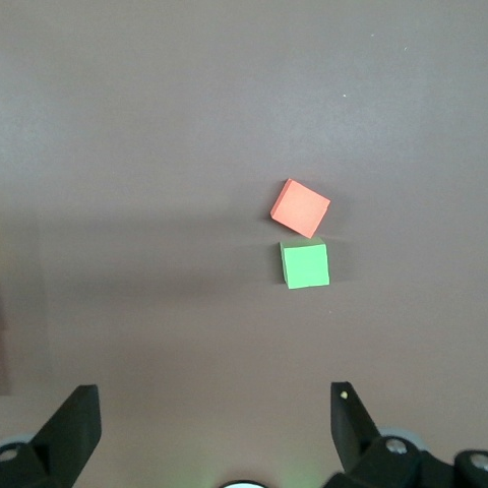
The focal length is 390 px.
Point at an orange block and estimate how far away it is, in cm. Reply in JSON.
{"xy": [299, 208], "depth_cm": 53.3}
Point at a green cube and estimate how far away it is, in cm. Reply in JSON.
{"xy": [304, 256], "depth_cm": 54.7}
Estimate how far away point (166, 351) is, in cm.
65.2
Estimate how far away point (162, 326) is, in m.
0.643
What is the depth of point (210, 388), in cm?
66.2
